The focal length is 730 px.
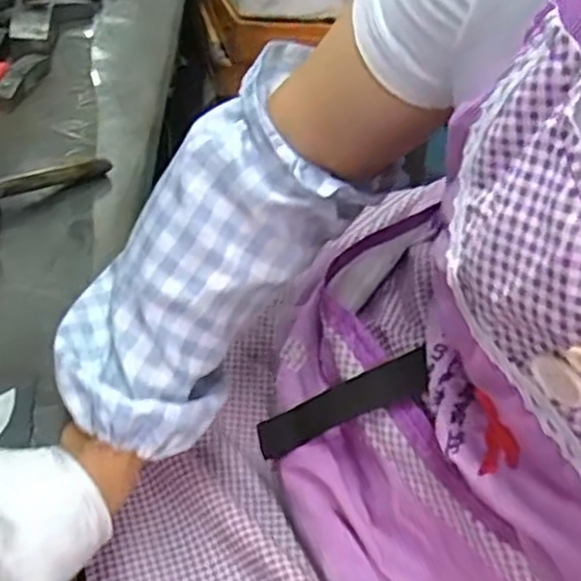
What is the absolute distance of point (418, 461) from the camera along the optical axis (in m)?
0.446

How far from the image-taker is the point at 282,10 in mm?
1505

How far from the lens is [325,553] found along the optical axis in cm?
48.4

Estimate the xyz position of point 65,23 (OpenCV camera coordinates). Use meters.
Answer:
(-0.350, -0.418, 1.067)

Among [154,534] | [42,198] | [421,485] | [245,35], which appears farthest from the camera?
[245,35]

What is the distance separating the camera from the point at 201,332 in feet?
1.413

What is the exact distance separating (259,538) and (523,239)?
0.338m

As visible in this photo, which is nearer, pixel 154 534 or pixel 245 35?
pixel 154 534

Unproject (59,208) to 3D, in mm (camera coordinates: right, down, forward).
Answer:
(-228, -80, 691)

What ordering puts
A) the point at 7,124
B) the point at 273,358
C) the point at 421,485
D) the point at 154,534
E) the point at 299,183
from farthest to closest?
the point at 7,124 → the point at 273,358 → the point at 154,534 → the point at 421,485 → the point at 299,183

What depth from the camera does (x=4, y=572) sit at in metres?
0.372

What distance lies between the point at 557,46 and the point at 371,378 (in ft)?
0.832

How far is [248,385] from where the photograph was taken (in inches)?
23.23

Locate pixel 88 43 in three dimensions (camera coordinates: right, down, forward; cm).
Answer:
(-30.9, -37.8, 105.6)

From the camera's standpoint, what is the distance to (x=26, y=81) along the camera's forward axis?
871 mm

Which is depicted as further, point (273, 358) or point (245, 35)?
point (245, 35)

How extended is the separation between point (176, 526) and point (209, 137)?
10.91 inches

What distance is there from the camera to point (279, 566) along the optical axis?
50.6cm

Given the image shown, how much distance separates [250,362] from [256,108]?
256 mm

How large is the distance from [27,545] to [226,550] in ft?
0.546

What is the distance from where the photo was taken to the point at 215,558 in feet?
1.674

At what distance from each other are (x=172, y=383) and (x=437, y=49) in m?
0.233
